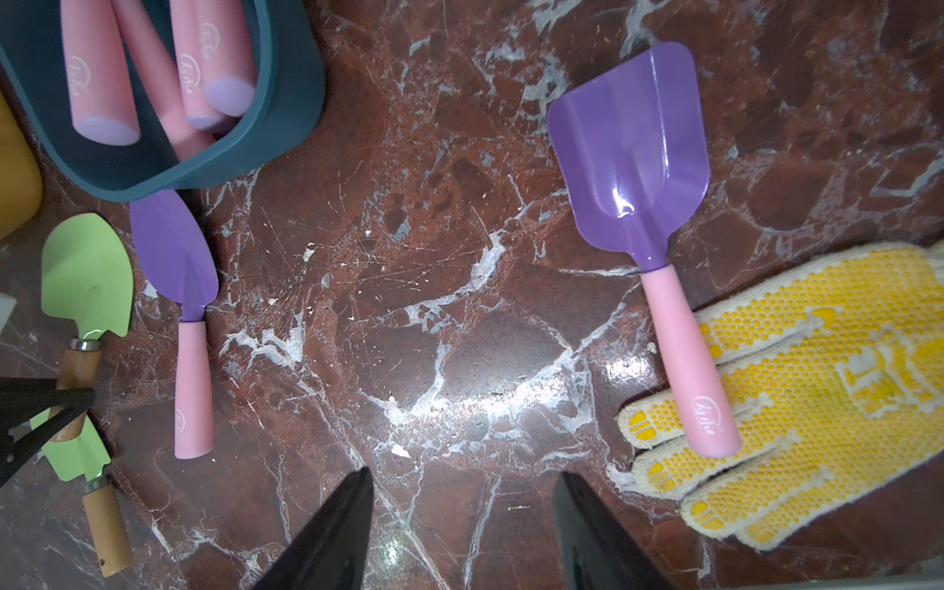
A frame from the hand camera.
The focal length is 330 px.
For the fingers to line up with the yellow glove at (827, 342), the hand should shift 198 millimetres to the right.
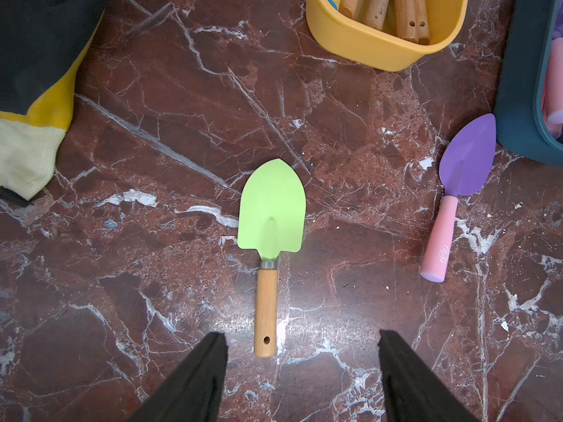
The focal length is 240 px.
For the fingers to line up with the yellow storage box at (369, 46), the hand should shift 69 millimetres to the right.
